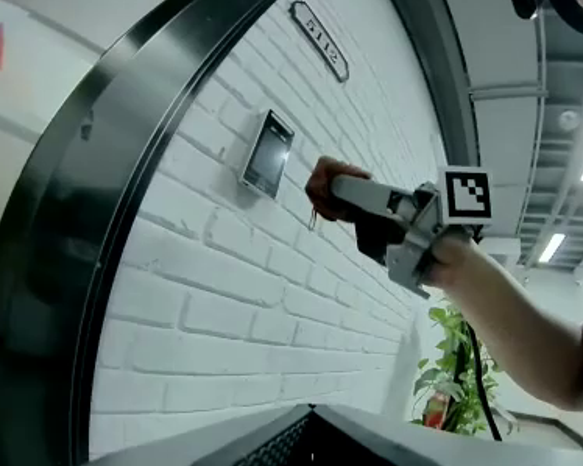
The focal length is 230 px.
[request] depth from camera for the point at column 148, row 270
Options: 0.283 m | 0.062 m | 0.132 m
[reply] 0.283 m
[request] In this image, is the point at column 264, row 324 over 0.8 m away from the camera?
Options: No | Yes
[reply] No
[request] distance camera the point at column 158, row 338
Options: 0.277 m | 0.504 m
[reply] 0.277 m
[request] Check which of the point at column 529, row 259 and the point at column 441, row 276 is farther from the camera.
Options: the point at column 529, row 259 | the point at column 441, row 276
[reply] the point at column 529, row 259
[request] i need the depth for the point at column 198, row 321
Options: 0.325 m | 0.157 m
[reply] 0.325 m
